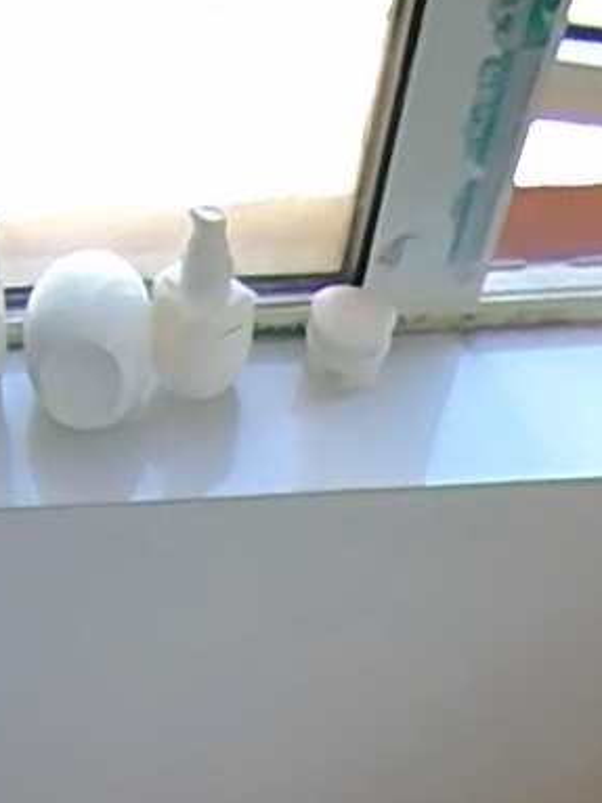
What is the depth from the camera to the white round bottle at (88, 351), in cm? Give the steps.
Edges: (88, 249), (88, 431)
True size across the view ≈ 8.1 cm
Apparent size = 431 − 249 = 182 px
Focal length ≈ 1260 px
Depth = focal length × true size ÷ apparent size = 1260 × 8.1 ÷ 182 = 56.1 cm
